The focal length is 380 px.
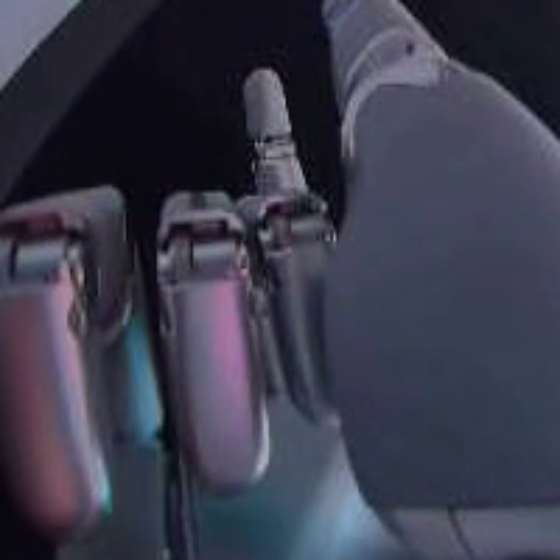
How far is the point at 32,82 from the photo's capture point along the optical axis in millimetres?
235

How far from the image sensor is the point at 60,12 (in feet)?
0.677

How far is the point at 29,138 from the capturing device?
0.272 metres

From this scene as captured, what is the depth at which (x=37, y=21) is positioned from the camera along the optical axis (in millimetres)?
192
